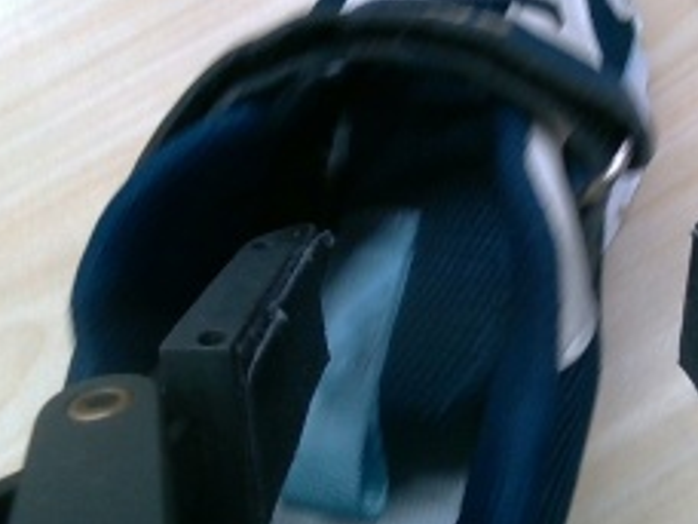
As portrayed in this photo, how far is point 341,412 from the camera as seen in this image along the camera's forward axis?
14.1cm

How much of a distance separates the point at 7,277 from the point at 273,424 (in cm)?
15.5

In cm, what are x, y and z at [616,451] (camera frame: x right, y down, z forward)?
(6.2, 4.4, 15.0)

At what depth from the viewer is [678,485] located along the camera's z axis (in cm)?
14.4

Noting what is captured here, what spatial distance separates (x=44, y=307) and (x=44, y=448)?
0.478 ft

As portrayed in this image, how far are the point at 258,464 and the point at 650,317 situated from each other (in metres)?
0.118

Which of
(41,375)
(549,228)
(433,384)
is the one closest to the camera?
(549,228)

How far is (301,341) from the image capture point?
3.50 inches

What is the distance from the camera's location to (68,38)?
0.231 metres

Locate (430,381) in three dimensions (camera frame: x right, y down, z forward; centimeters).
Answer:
(1.8, 2.5, 14.1)

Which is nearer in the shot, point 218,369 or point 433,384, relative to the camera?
point 218,369

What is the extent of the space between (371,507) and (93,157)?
0.446 feet

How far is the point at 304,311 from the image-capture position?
3.59 inches

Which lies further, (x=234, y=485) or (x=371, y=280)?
(x=371, y=280)

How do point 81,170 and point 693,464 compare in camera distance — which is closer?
point 693,464

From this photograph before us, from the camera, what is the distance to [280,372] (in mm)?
81

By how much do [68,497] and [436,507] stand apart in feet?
0.327

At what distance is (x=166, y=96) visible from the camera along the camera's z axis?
21.3 cm

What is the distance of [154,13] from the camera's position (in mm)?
226

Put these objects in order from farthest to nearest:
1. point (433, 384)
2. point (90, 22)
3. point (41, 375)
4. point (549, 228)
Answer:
point (90, 22), point (41, 375), point (433, 384), point (549, 228)

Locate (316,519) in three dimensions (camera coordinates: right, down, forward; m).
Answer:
(-0.006, 0.056, 0.149)

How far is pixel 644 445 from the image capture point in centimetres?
14.8

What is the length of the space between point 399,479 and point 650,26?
14.4 centimetres
